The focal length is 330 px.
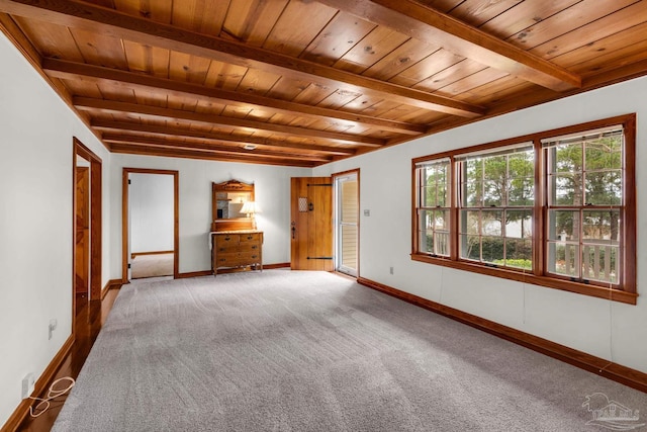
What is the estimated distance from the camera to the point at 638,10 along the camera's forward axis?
182 centimetres

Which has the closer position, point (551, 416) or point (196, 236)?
point (551, 416)

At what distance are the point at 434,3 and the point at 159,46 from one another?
1631 mm

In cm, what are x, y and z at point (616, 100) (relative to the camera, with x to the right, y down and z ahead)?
(231, -91, 257)

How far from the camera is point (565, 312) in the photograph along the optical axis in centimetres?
289

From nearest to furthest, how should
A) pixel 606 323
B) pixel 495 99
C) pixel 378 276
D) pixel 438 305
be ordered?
pixel 606 323
pixel 495 99
pixel 438 305
pixel 378 276

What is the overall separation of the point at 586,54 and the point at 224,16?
249cm

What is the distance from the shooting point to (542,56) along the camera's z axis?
7.80 feet

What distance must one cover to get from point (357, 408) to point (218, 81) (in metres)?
2.77

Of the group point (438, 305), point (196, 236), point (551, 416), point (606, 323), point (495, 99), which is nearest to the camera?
point (551, 416)

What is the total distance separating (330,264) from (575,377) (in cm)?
467

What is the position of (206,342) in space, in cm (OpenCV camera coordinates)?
(-114, 123, 318)

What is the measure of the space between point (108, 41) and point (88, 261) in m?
3.38

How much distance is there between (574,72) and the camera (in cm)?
265

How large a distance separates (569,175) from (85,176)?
19.5 feet

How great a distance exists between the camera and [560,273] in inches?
119

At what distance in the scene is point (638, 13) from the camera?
1.84 meters

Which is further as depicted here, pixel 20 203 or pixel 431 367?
pixel 431 367

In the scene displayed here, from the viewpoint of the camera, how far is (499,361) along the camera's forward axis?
2773mm

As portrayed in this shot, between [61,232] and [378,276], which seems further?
[378,276]

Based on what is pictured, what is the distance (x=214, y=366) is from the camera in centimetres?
270

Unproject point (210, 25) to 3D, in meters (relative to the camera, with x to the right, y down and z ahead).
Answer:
(-0.68, -1.14, 1.96)

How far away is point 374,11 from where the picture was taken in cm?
166
